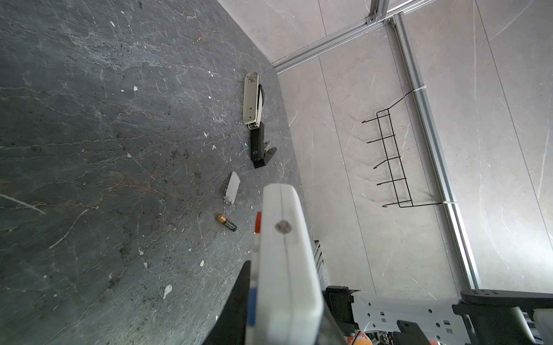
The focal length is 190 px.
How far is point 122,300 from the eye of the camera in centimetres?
17.3

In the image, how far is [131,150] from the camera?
208 mm

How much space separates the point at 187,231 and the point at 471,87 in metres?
0.901

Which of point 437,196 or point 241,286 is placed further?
point 437,196

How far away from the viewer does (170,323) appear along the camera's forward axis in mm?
205

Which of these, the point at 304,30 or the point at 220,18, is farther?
the point at 304,30

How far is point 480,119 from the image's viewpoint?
62.5 cm

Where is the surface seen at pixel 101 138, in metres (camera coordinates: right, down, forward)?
(-0.167, -0.022, 0.186)

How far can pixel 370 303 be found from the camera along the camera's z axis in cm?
43.0

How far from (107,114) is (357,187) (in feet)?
2.504

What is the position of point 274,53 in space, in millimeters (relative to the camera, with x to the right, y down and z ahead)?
(-6, -415, 779)

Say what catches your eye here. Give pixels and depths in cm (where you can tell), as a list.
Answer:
- remote control (284, 262)
- white battery cover (232, 188): 34.4 cm

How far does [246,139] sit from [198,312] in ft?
1.006

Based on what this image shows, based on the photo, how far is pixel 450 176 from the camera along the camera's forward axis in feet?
2.120

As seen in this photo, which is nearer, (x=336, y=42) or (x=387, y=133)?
(x=387, y=133)

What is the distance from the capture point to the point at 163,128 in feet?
0.822

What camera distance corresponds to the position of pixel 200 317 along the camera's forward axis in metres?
0.239

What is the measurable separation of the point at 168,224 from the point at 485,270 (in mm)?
930
